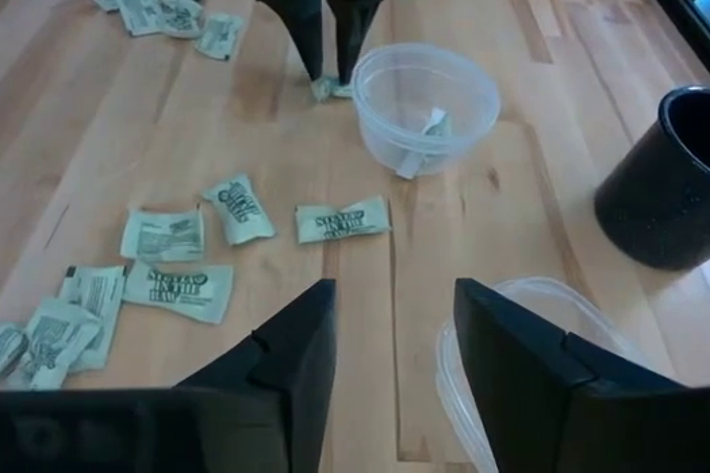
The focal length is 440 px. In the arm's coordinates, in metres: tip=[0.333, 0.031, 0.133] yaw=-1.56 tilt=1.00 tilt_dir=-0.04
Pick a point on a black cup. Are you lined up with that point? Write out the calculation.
Black cup: at (705, 181)
Where the gripper would land, going straight down: (363, 430)
Offset right in the picture ≈ 0.188 m
Offset up in the picture ≈ 0.118 m
Picture right, in the arm's axes = (cos(yaw), sin(yaw)) = (cos(-1.56), sin(-1.56)) = (0.011, -1.000)
Picture up, in the arm's axes = (-sin(yaw), cos(yaw)) = (1.000, 0.011)
Move = offset right × picture right + offset up × picture up = 0.188 × (0.011, -1.000) + 0.118 × (1.000, 0.011) = (0.120, -0.187) m
New position = tip + move = (0.333, 0.031) + (0.120, -0.187) = (0.453, -0.156) m
Length of the move = √(0.120² + (-0.187)²) = 0.222 m
Lined up (within 0.02 m)? 0.222 ≥ 0.02, so no
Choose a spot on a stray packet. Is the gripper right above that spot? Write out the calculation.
Stray packet: at (248, 223)
Where the gripper would land, going straight down: (363, 430)
Offset right in the picture ≈ -0.075 m
Offset up in the picture ≈ 0.117 m
Picture right, in the arm's axes = (cos(yaw), sin(yaw)) = (cos(-1.56), sin(-1.56)) = (0.011, -1.000)
Picture up, in the arm's axes = (-sin(yaw), cos(yaw)) = (1.000, 0.011)
Move = offset right × picture right + offset up × picture up = -0.075 × (0.011, -1.000) + 0.117 × (1.000, 0.011) = (0.116, 0.076) m
New position = tip + move = (0.333, 0.031) + (0.116, 0.076) = (0.449, 0.107) m
Length of the move = √(0.116² + 0.076²) = 0.139 m
Lined up (within 0.02 m)? 0.139 ≥ 0.02, so no
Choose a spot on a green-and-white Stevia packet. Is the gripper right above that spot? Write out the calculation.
Green-and-white Stevia packet: at (191, 292)
Where the gripper would land, going straight down: (363, 430)
Offset right in the picture ≈ -0.101 m
Offset up in the picture ≈ 0.070 m
Picture right, in the arm's axes = (cos(yaw), sin(yaw)) = (cos(-1.56), sin(-1.56)) = (0.011, -1.000)
Picture up, in the arm's axes = (-sin(yaw), cos(yaw)) = (1.000, 0.011)
Move = offset right × picture right + offset up × picture up = -0.101 × (0.011, -1.000) + 0.070 × (1.000, 0.011) = (0.069, 0.102) m
New position = tip + move = (0.333, 0.031) + (0.069, 0.102) = (0.402, 0.133) m
Length of the move = √(0.069² + 0.102²) = 0.123 m
Lined up (within 0.02 m)? 0.123 ≥ 0.02, so no
